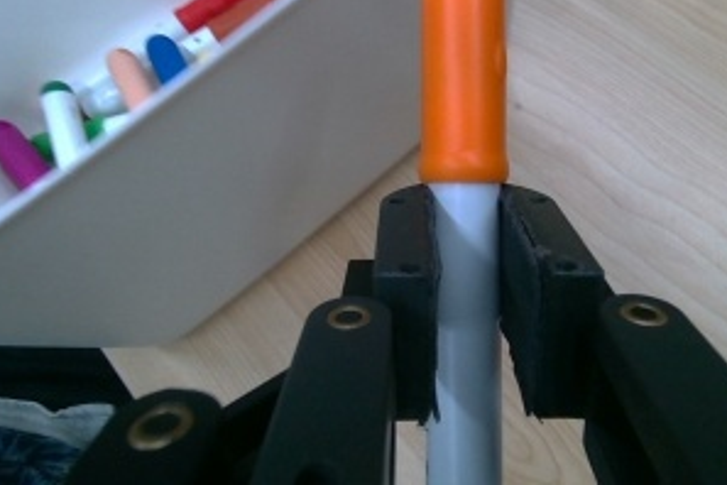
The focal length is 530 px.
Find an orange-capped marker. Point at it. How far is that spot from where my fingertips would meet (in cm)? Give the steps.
Where the fingertips would meet: pixel (460, 222), depth ≈ 11.2 cm
Orange-capped marker: pixel (463, 69), depth ≈ 9.2 cm
Ahead = object depth - fingertip depth = 9.2 - 11.2 = -2.0 cm
Right of the fingertips ≈ -0.1 cm
Down from the fingertips ≈ -2.7 cm
Distance = √(ahead² + right² + down²) = √((-2.0)² + (-0.1)² + (-2.7)²) = 3.4 cm
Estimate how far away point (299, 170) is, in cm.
19.7
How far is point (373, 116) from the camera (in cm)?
20.7
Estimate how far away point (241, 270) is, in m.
0.23
